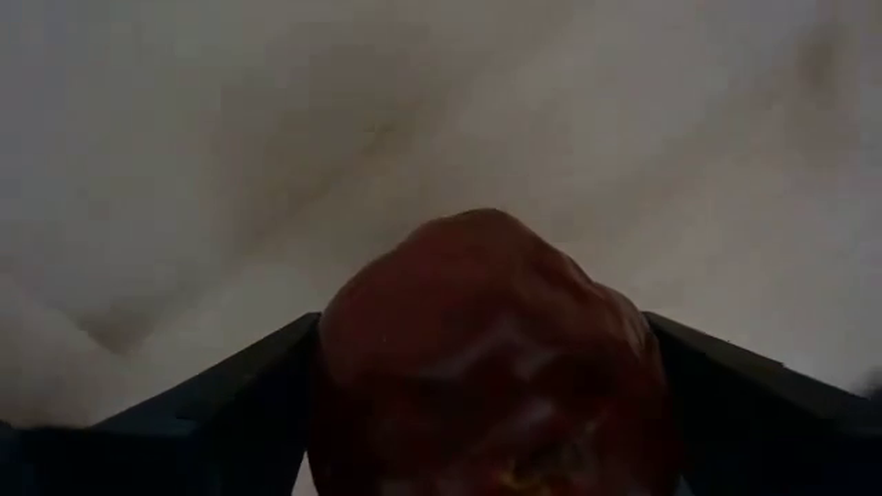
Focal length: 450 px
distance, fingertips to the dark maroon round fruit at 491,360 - 4.3 centimeters.
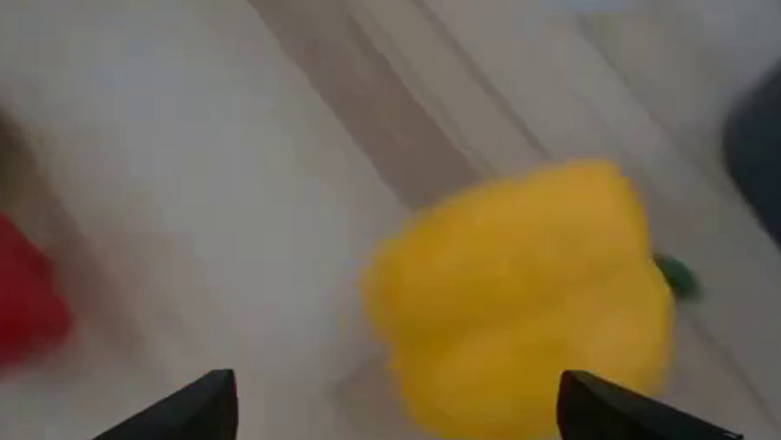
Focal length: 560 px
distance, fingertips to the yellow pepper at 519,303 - 5.2 centimeters.
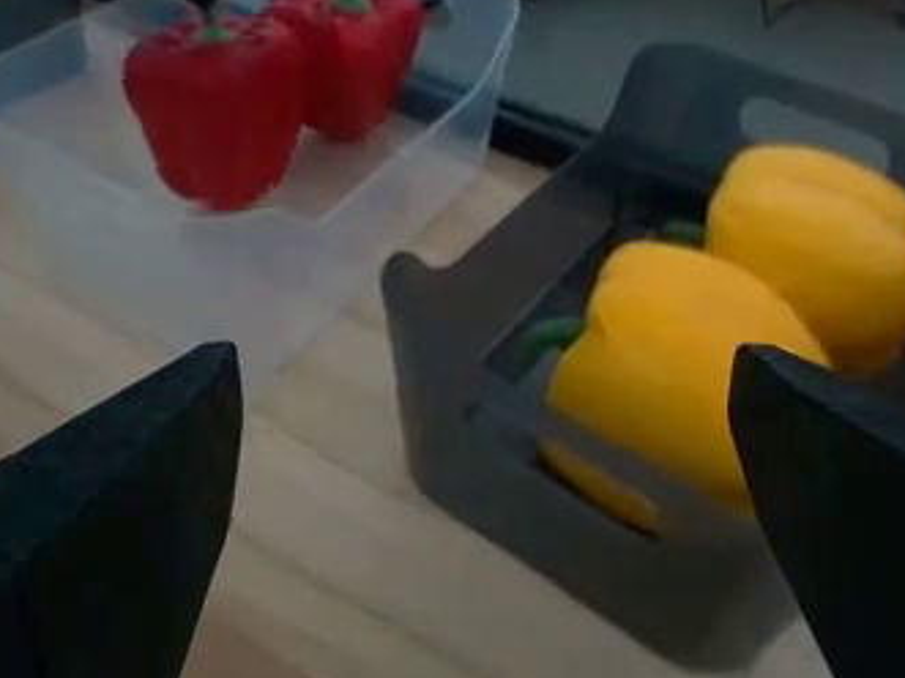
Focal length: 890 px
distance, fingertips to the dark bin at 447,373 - 12.7 centimeters.
